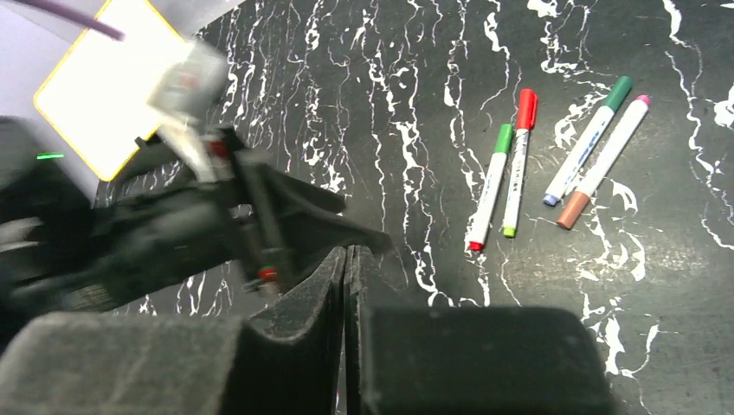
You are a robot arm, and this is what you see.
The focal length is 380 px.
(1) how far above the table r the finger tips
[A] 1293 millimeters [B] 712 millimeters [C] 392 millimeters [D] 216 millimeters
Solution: D
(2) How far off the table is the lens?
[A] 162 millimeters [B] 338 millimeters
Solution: B
